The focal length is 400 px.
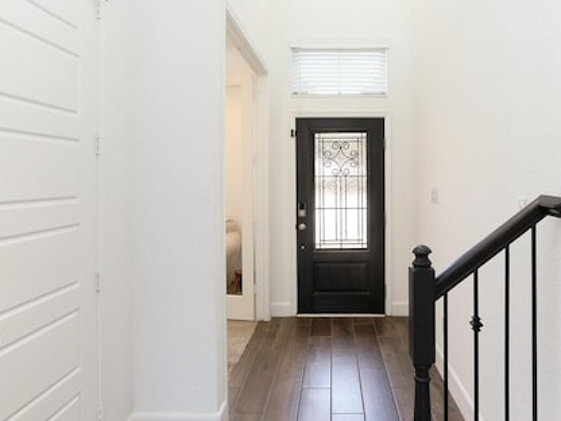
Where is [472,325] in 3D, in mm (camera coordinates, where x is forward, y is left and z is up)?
(1310, -650, -389)

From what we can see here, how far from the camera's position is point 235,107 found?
4728 mm

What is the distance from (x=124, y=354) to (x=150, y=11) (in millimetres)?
1825

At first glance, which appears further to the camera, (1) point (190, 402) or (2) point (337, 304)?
(2) point (337, 304)

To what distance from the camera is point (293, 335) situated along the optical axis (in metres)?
3.78

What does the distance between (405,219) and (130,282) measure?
2730 millimetres

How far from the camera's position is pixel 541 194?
53.9 inches

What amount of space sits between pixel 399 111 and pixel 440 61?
3.91ft

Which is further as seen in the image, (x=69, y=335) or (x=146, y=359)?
(x=146, y=359)

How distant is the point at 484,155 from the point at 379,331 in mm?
2270

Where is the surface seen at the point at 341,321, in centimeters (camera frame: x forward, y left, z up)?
(408, -63, -111)

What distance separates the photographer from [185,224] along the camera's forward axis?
228 centimetres

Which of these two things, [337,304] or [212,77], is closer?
[212,77]

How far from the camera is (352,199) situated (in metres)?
4.17

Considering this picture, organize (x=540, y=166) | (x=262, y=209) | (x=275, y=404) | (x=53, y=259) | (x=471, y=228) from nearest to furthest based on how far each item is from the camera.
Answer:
(x=540, y=166) < (x=53, y=259) < (x=471, y=228) < (x=275, y=404) < (x=262, y=209)

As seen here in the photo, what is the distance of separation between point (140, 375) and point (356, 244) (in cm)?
244

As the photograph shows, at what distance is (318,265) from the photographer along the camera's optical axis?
4.25 meters

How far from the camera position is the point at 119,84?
85.6 inches

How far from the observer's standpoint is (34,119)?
5.34 ft

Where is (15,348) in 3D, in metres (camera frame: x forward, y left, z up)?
(1.60, 0.91, -0.48)

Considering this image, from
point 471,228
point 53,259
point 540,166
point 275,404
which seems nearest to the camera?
point 540,166

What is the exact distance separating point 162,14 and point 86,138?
0.83 meters

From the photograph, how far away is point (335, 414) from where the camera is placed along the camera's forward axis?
246cm
